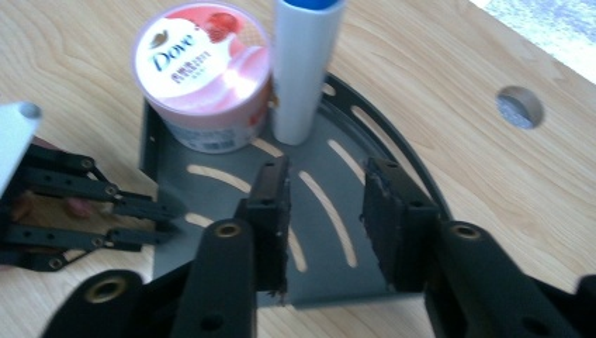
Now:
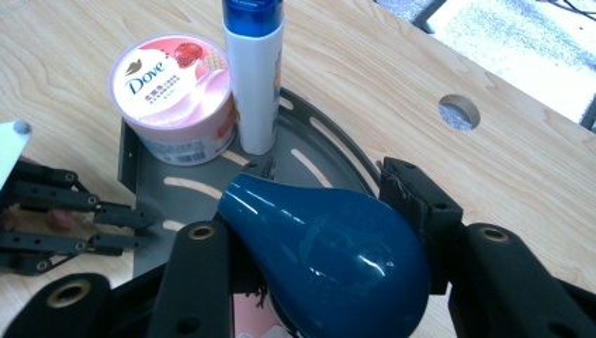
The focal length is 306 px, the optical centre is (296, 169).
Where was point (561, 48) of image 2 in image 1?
out of view
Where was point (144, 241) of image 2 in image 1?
[165, 237]
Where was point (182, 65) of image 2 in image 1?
[213, 39]
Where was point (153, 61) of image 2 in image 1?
[182, 33]
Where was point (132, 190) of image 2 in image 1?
[153, 178]
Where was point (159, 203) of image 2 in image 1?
[182, 193]
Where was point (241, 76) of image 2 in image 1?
[288, 57]
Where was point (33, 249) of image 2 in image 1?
[46, 245]
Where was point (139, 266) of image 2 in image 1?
[160, 262]
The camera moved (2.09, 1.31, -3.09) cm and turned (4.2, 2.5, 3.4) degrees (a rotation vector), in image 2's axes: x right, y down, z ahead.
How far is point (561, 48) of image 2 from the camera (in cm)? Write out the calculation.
Same point in image 1: out of view, so can't triangulate
Depth ~ 133.4 cm
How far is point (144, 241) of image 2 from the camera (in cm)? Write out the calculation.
Same point in image 1: (165, 237)
Lens distortion: small
Without the rotation = (165, 237) rotated by (-4.2, -2.5, -3.4) degrees = (151, 271)
Parallax in y = 271 - 241 = 30 px
Pixels from centre = 271 - 169 = 102 px
Depth = (focal length * move down - pixels from centre * move ahead) / parallax = (306 * 1.31 - 102 * (-3.09)) / 30 = (400.86 - (-315.18)) / 30 = 716.04 / 30 = 23.9 cm
